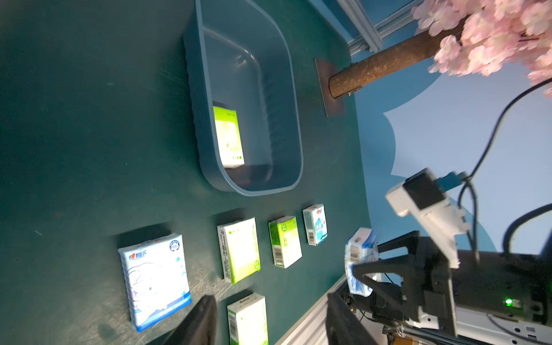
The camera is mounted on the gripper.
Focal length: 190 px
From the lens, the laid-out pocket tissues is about 185 millimeters away.
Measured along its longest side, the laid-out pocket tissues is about 73 millimeters.
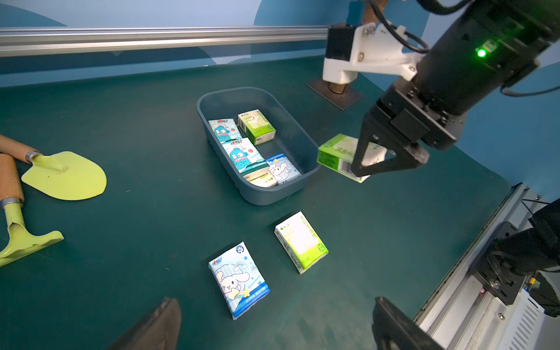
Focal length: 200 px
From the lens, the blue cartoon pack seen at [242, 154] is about 332 millimeters away.
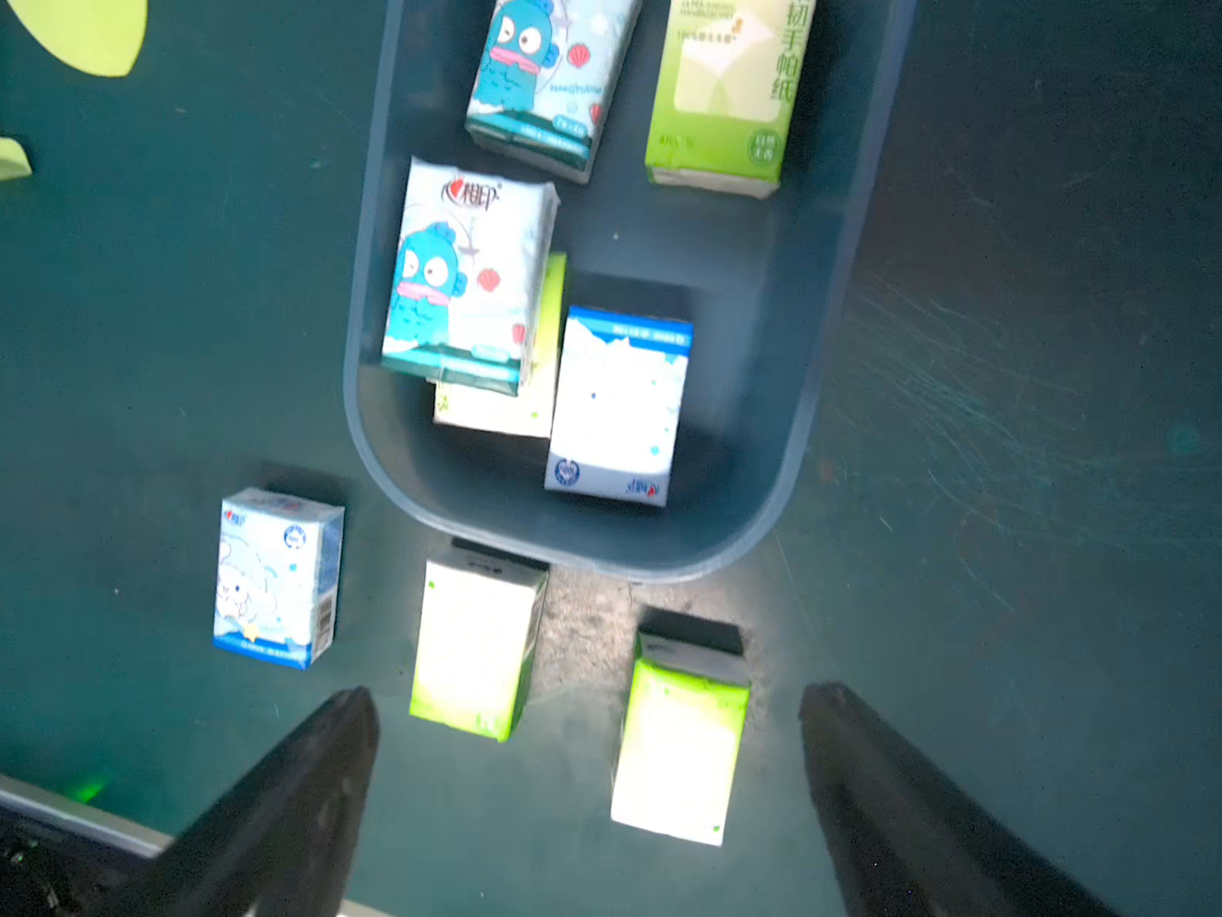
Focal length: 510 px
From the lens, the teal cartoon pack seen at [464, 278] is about 190 millimeters away.
